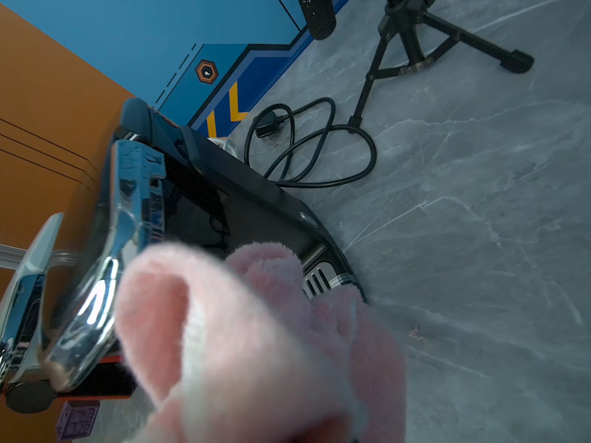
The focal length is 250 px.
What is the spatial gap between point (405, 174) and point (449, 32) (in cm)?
13.1

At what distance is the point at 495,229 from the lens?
222 millimetres

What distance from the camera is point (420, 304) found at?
236 millimetres

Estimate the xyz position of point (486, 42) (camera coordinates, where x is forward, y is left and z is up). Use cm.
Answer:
(24.5, -17.9, 15.8)

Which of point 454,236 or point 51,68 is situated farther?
point 51,68

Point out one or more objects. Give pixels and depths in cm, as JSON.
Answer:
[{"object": "coffee machine", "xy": [237, 199], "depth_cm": 19.8}]

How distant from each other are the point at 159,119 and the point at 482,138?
294mm

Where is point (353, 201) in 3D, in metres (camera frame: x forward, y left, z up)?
(0.314, -0.070, 0.024)

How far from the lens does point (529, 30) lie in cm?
26.0

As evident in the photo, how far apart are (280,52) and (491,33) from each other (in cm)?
38.9

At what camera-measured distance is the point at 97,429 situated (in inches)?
20.10

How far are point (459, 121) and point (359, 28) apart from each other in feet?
0.888

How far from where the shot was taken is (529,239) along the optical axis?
0.681ft

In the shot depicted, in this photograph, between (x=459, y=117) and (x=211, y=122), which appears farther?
(x=211, y=122)

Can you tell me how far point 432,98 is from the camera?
0.977 ft

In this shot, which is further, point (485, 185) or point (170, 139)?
point (485, 185)

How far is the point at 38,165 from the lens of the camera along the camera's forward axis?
53.7 cm

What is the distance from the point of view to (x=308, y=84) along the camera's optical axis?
46.2cm
